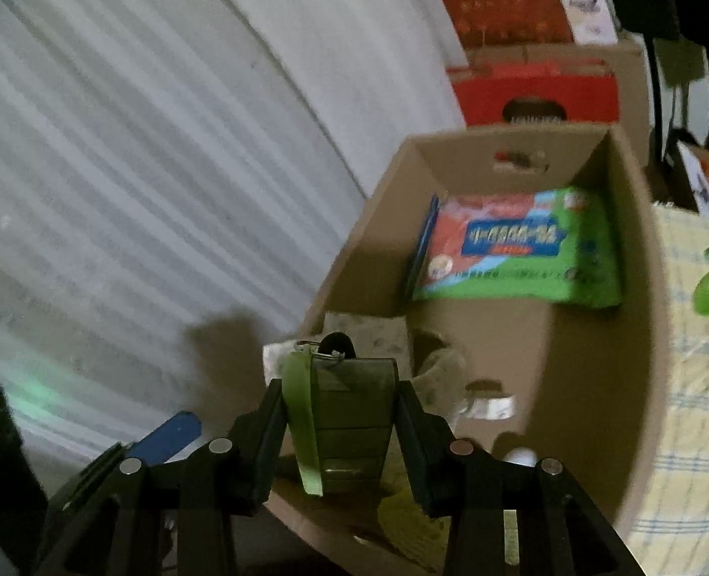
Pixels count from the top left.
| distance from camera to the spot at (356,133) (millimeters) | 280 |
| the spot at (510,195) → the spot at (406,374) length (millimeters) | 224 |
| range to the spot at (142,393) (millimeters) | 286 |
